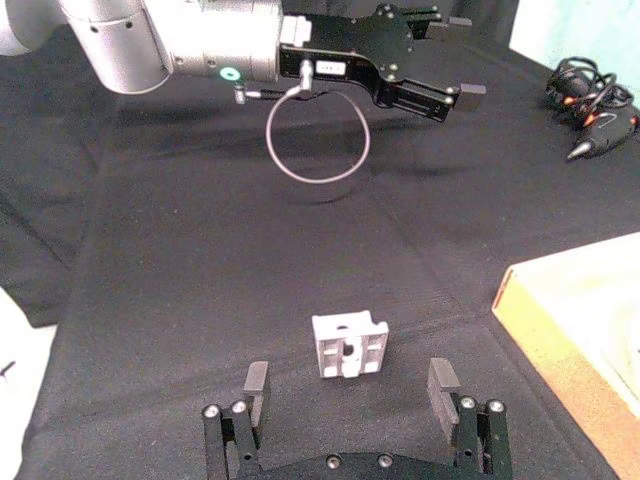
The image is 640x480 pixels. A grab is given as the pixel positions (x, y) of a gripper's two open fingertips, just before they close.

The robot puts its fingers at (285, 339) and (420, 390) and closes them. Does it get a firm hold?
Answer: Yes

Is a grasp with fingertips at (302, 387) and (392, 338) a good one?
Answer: Yes

